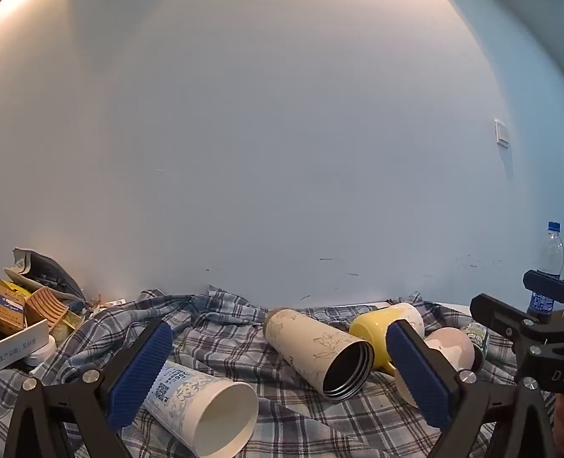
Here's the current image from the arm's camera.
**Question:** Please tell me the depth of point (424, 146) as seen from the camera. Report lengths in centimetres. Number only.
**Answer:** 58.8

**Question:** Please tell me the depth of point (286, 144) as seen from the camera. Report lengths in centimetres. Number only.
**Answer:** 52.7

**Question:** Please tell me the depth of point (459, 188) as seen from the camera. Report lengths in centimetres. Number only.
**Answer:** 62.6

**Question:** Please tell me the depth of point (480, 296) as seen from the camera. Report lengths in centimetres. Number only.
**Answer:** 12.9

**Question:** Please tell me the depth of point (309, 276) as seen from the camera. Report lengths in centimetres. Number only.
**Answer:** 56.7

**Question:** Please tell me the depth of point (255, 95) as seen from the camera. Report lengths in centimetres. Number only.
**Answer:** 50.2

